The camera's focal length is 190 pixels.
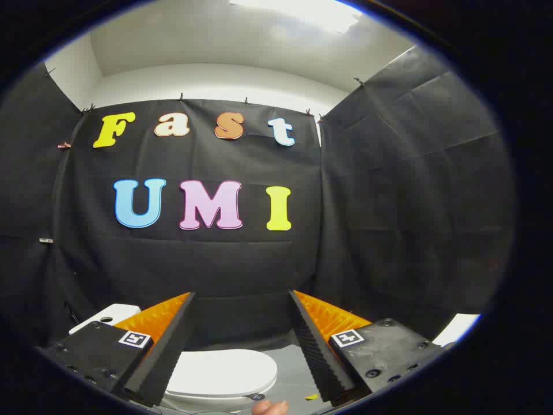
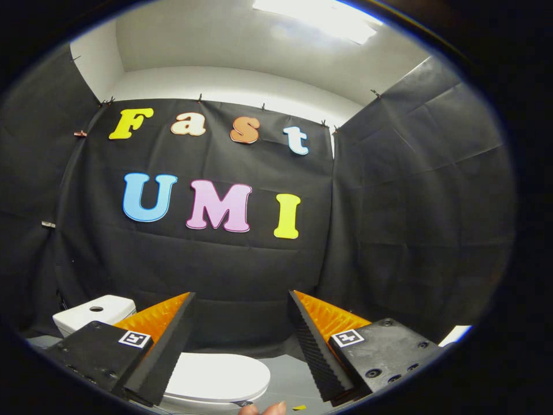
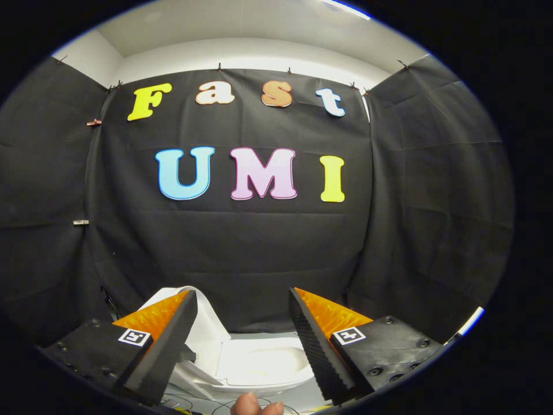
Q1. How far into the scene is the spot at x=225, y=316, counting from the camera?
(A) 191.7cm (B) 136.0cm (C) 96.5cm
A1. C

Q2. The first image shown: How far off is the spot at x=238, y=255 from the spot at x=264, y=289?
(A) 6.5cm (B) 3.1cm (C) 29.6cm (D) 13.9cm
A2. C

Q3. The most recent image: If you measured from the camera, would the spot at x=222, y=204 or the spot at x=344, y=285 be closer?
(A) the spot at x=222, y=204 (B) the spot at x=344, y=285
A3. A

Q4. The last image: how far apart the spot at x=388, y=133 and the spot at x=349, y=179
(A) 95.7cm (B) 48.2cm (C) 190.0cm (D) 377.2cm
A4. B

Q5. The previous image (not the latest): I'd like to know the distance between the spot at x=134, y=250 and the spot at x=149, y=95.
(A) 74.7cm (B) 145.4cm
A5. B

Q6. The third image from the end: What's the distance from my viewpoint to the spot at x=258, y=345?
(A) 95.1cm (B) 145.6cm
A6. A

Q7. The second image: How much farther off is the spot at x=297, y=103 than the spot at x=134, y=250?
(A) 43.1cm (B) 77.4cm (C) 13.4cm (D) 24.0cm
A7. B

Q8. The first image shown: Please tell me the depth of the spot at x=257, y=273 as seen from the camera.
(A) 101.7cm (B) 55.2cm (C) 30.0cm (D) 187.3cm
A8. A

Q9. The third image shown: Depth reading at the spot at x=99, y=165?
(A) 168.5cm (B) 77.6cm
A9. B

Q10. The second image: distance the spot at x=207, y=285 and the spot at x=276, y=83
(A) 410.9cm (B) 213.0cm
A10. B

